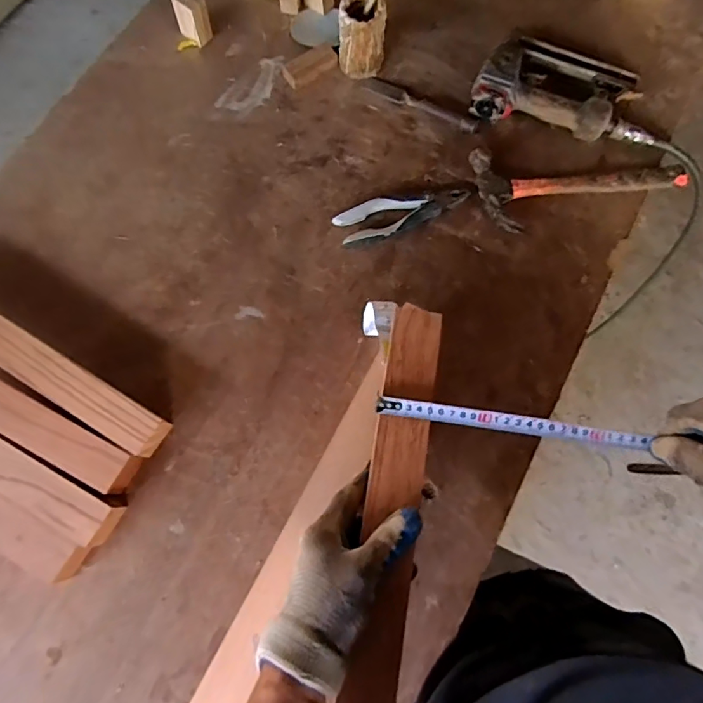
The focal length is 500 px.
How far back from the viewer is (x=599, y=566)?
1258mm

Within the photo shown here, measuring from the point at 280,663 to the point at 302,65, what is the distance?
76.8 centimetres

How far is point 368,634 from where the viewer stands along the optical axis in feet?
1.33

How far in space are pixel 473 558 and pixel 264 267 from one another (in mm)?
445

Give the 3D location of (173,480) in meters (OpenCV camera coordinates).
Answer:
(-0.212, 0.154, 0.594)

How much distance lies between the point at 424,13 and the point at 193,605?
913mm

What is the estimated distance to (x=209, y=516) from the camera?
58.3 centimetres

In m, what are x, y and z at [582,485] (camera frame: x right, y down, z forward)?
(0.609, 0.355, 1.318)

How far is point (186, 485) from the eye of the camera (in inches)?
23.33

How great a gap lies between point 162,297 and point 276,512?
316 millimetres

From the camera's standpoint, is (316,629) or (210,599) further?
(210,599)

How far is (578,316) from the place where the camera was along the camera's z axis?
2.150 ft

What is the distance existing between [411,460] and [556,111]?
55.8cm

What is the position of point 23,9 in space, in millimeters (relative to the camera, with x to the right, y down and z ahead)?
(-1117, -1166, 1700)

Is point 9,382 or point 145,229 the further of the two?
point 145,229

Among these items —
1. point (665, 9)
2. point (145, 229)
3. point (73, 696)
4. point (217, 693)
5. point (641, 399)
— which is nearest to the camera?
point (217, 693)

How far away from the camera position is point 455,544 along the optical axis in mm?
579

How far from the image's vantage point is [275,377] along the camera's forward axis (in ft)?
2.07

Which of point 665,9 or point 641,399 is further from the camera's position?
point 641,399

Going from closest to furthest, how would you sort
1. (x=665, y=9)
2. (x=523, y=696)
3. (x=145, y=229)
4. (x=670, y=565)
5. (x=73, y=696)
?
(x=523, y=696) → (x=73, y=696) → (x=145, y=229) → (x=665, y=9) → (x=670, y=565)

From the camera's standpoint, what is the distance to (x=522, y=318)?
25.94 inches

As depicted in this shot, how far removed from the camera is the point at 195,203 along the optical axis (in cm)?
69.7

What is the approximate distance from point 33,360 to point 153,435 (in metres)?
0.17
